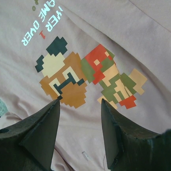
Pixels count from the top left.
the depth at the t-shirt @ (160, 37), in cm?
18.2 centimetres
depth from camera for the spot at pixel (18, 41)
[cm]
28.7 centimetres
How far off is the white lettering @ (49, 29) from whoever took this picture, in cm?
24.7 centimetres
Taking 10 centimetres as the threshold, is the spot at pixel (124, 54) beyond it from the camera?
yep
